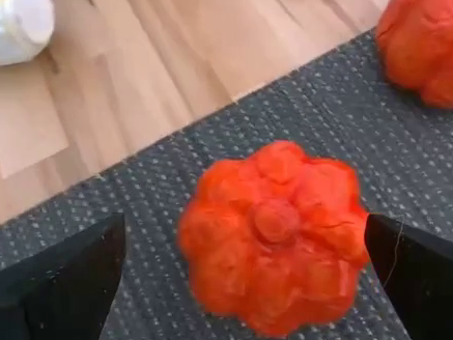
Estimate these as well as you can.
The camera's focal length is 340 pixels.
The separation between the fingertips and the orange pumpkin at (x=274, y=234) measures 11 millimetres.
